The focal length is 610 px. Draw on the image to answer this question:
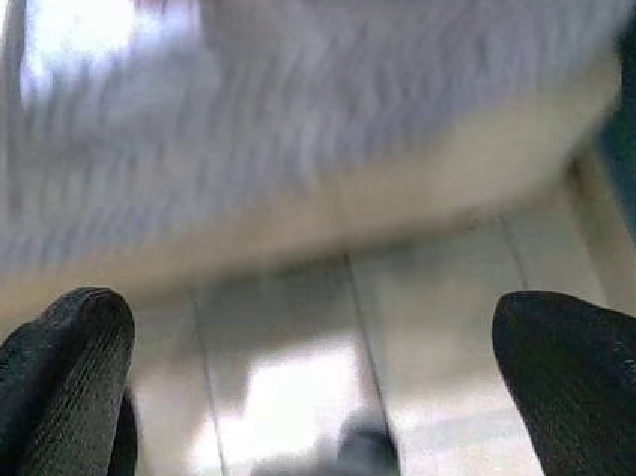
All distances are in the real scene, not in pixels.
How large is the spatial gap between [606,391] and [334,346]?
596mm

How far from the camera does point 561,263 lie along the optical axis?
2.181 ft

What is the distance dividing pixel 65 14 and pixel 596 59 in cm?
33.8

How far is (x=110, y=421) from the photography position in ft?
0.296

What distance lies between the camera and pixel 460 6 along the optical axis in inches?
12.91

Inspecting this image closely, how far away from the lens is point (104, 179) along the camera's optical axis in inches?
14.60

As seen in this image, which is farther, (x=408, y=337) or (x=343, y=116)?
(x=408, y=337)

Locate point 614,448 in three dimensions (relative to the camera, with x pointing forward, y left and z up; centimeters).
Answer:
(7.3, -3.5, -2.5)

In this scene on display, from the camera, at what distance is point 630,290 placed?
0.633 m

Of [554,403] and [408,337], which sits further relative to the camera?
[408,337]

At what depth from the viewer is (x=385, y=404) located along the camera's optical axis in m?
0.641

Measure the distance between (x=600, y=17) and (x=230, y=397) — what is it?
48.7 centimetres

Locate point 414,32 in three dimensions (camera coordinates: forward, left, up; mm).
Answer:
(334, -50, 108)

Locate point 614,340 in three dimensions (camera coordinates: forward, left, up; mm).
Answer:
(80, -38, -13)

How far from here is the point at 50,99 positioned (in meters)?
0.303

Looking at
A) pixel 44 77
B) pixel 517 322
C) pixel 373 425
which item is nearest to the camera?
pixel 517 322

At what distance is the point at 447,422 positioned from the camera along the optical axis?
63.1cm

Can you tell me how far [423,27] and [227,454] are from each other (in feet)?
1.586

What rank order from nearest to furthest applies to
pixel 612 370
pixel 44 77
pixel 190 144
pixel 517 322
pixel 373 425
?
1. pixel 612 370
2. pixel 517 322
3. pixel 44 77
4. pixel 190 144
5. pixel 373 425

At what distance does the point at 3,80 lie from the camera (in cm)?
29.0

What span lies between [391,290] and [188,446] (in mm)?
278

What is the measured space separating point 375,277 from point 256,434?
0.704 ft

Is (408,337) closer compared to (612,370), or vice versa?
(612,370)
